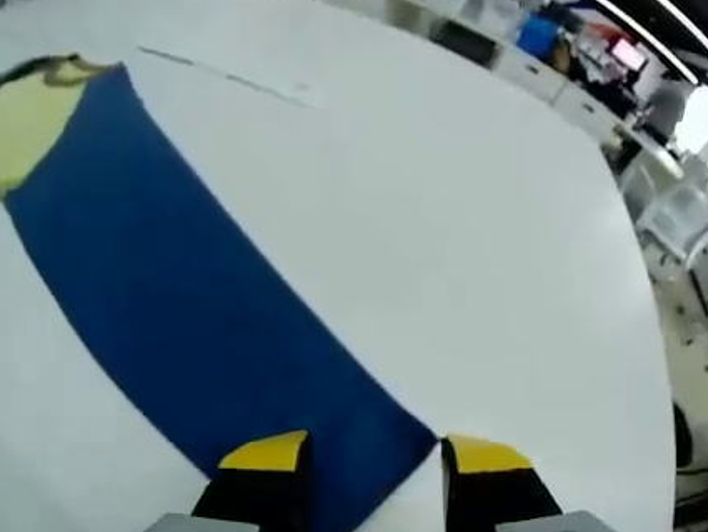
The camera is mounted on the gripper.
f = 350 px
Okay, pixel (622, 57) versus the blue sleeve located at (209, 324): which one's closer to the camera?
the blue sleeve located at (209, 324)
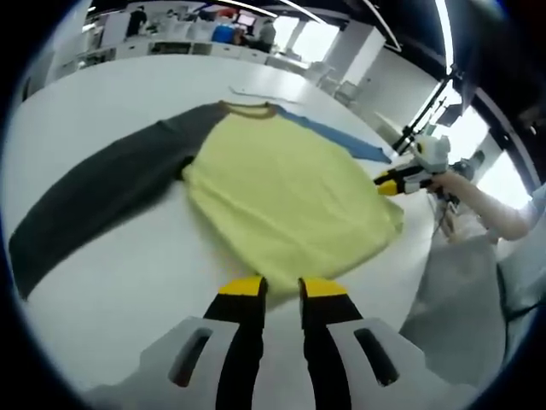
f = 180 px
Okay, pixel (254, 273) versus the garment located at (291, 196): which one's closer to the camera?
pixel (254, 273)
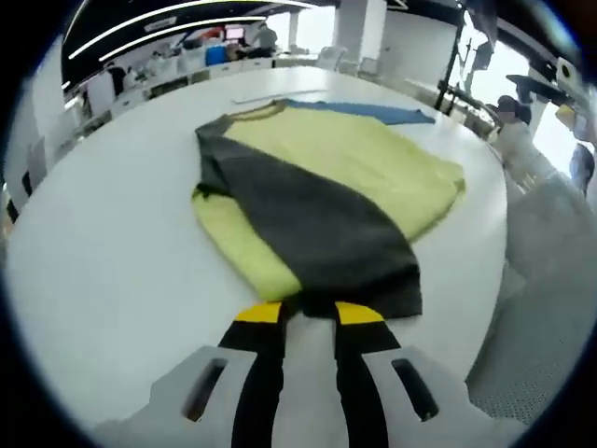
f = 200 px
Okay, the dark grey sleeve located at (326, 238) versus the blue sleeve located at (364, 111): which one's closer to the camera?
the dark grey sleeve
